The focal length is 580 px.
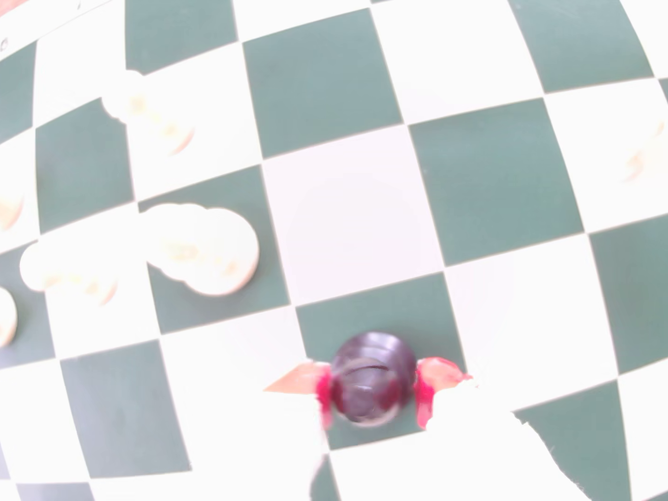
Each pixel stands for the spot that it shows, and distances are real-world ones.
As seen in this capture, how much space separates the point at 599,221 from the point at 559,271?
1.7 cm

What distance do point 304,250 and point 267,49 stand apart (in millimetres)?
57

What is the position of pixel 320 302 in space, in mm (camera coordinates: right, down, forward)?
(-3, 13, 138)

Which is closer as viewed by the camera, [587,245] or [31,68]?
[587,245]

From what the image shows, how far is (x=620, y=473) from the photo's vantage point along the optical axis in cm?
12.2

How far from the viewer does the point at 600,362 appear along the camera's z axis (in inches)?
4.98

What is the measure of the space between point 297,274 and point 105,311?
56 mm

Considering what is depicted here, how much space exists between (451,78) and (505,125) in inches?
0.73

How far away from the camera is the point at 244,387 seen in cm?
13.8

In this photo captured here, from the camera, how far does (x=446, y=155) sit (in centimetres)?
13.7

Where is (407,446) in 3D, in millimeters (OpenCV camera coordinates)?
(17, 48, 131)

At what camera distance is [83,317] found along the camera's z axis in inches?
5.79

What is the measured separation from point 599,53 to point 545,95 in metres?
0.023

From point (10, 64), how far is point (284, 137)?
0.116 meters

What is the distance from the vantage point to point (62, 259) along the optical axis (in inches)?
5.02

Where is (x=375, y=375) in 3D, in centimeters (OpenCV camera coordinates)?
(0.8, 2.5, 11.4)

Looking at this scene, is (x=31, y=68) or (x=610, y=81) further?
(x=31, y=68)

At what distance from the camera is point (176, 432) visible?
0.140 metres

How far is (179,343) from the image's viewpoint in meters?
0.142

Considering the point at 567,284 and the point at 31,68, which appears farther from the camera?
the point at 31,68

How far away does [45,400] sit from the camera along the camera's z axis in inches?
5.76
